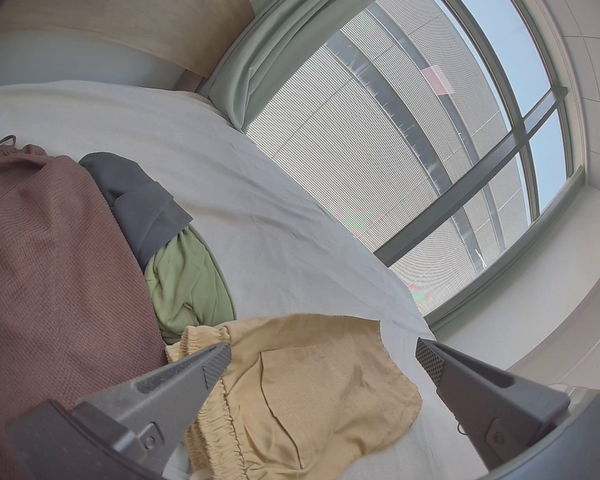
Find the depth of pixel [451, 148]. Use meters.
Looks like 1.073 m.
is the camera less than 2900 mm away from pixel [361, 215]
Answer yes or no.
Yes
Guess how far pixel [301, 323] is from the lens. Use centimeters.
About 23.1 cm.
